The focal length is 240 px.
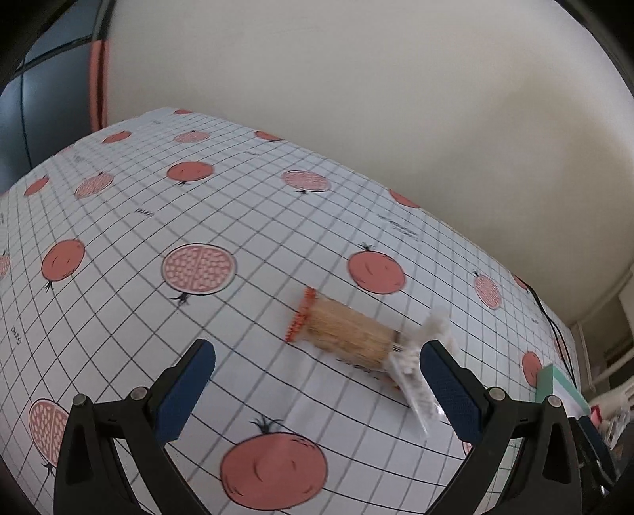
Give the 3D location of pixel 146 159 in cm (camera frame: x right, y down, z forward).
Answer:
(-27.7, -18.5, 29.6)

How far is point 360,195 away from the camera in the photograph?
1.178 ft

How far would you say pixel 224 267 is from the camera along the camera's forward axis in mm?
212

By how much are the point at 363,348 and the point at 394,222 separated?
22.7cm

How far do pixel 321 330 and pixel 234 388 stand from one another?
76 mm

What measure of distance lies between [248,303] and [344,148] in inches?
16.23

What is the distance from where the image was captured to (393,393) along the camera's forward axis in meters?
0.176

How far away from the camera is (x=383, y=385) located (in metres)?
0.179

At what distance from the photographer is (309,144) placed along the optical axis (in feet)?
1.611

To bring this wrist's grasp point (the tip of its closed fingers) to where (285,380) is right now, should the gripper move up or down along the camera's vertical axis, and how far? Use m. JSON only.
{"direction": "down", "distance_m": 0.044}

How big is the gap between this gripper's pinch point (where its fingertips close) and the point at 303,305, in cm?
6.4

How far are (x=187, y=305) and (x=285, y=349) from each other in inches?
3.45

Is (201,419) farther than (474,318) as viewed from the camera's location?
No

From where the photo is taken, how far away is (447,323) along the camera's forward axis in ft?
0.582

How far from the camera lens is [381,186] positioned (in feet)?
1.326

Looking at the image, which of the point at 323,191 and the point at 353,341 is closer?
the point at 353,341

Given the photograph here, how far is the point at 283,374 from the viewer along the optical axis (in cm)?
16.7

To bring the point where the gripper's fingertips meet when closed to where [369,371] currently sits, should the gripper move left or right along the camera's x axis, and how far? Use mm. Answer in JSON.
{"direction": "right", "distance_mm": 44}

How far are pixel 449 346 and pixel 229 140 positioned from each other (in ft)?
1.517

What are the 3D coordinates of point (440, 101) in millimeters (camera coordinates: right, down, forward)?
(229, -315, 322)

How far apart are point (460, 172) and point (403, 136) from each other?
0.132 m

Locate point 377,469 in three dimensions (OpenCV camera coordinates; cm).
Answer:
(4.5, 14.5, 13.2)

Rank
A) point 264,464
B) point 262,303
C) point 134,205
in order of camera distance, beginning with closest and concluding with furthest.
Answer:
point 264,464, point 262,303, point 134,205

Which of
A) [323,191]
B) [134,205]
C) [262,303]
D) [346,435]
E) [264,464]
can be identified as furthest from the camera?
[323,191]

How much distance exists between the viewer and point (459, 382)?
7.1 cm

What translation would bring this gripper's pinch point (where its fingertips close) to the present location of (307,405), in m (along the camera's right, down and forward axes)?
(-0.006, 0.060, 0.026)
